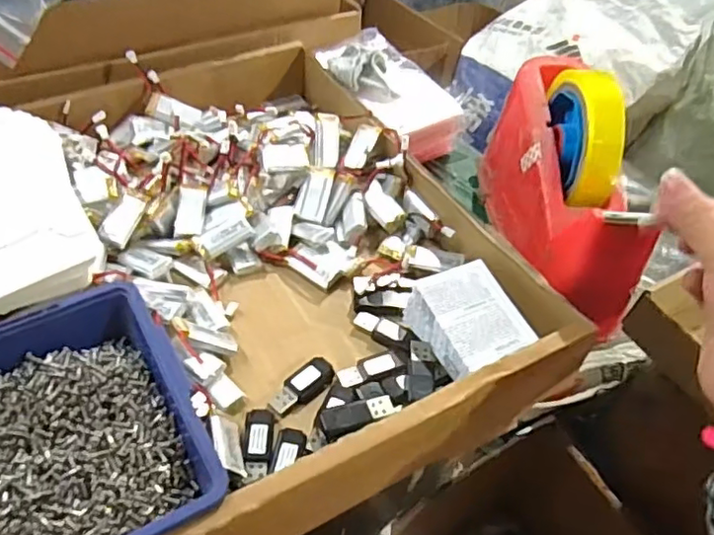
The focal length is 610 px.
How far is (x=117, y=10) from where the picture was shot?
47.7 centimetres

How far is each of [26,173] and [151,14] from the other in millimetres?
184

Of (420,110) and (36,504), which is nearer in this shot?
(36,504)

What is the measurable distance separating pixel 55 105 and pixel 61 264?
19.1 centimetres

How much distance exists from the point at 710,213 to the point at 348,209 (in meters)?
0.238

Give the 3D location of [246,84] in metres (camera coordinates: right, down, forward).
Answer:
(-0.102, -0.168, 0.556)

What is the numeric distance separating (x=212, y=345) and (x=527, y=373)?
187 mm

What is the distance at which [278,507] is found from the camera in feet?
0.928

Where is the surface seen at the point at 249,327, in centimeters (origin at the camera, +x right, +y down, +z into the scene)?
(-7.3, 4.0, 40.7)

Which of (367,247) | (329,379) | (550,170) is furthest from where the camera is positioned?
(367,247)

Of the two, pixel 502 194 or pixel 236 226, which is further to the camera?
pixel 502 194

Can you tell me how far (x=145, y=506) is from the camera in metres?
0.283

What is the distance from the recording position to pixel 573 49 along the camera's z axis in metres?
1.126

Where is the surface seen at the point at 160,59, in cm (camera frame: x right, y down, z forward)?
(-16.6, -17.4, 50.6)

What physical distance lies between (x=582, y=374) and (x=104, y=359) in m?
0.633

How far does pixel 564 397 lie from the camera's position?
0.784m

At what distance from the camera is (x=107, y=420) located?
31.4 cm

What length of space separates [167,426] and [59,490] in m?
0.057

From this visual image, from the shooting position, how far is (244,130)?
489mm

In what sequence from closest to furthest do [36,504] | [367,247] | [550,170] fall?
1. [36,504]
2. [550,170]
3. [367,247]

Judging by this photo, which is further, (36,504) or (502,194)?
(502,194)

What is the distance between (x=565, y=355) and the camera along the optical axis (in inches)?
14.25

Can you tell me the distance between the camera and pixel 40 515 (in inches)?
11.00
